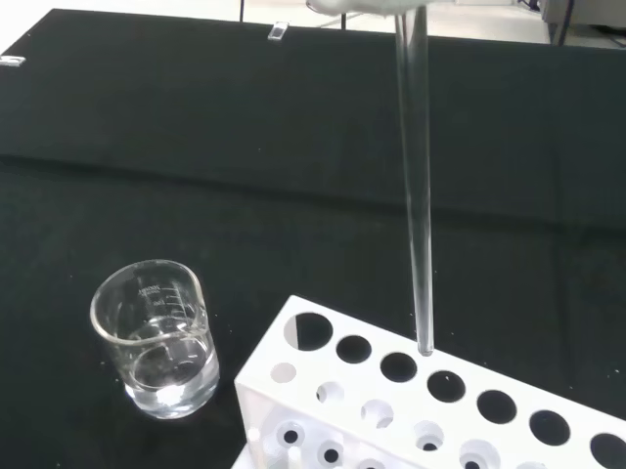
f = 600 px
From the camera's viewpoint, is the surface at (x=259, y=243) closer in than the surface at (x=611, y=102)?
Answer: yes
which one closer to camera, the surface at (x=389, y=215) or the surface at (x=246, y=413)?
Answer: the surface at (x=246, y=413)
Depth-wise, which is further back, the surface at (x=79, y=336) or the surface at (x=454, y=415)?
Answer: the surface at (x=79, y=336)
